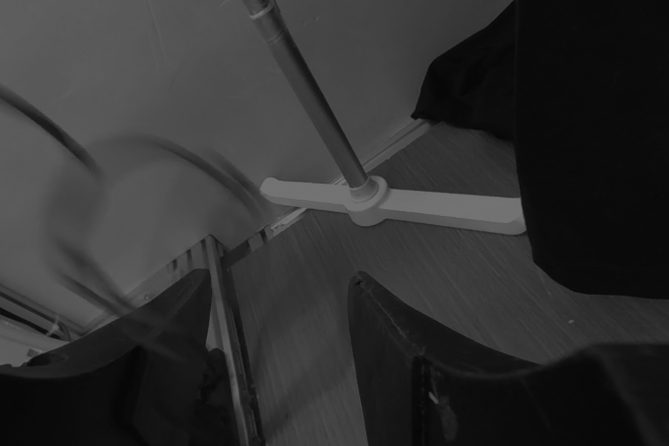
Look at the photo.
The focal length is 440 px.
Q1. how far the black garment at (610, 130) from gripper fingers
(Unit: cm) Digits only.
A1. 14.5

